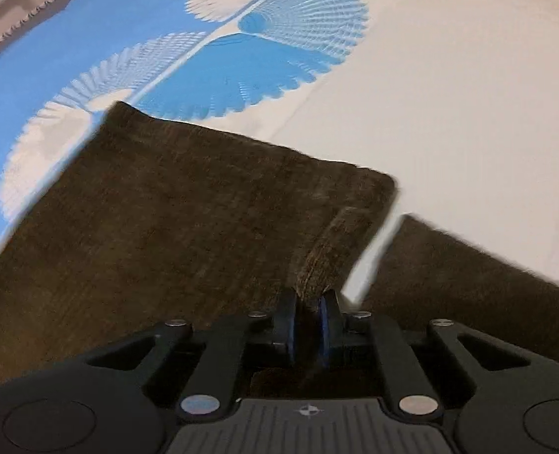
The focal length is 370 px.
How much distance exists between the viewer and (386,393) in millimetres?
62

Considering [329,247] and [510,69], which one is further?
[510,69]

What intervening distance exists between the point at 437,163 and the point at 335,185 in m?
0.058

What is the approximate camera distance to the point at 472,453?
0.138ft

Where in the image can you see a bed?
[486, 87]

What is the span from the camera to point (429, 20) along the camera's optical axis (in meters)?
0.264

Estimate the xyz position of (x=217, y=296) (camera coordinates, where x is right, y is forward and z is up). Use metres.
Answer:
(-0.026, 0.154, -0.030)

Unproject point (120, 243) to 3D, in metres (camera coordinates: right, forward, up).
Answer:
(-0.091, 0.199, -0.010)

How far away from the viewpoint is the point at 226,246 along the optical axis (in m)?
0.180

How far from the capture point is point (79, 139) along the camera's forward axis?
302 millimetres

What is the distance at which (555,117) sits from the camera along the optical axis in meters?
0.178

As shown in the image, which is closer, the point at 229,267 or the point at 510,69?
the point at 229,267

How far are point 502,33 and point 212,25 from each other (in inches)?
11.31

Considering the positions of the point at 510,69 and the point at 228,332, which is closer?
the point at 228,332

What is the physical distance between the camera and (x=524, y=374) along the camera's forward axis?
5.8cm

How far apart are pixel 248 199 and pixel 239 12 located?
273 millimetres

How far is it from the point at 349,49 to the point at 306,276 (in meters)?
0.201

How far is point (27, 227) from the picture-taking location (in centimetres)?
22.8
